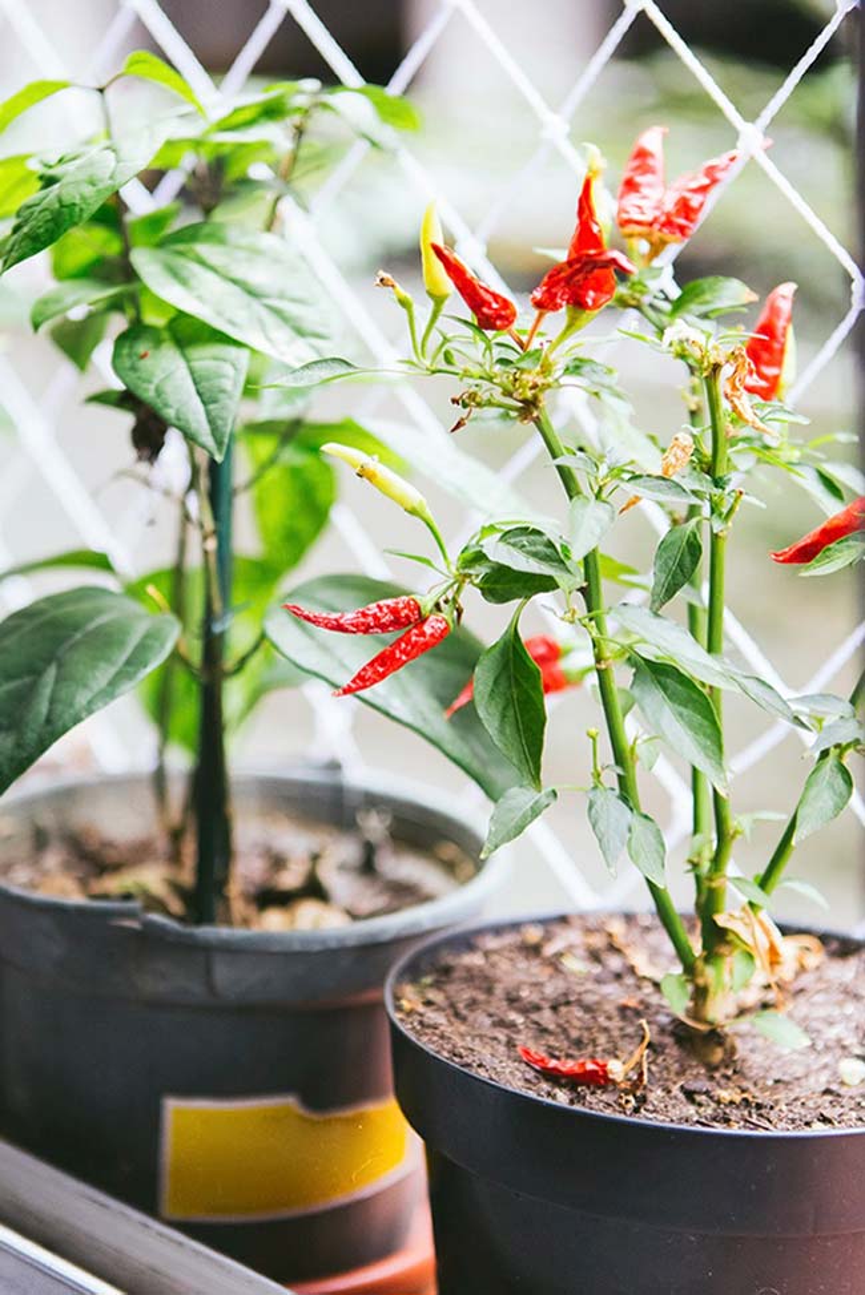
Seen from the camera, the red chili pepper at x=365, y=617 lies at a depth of six hundred eighty-nine millimetres.
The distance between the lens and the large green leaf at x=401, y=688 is eight hundred twenty-one millimetres.
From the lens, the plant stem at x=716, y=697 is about seven hundred forty-eight millimetres away.
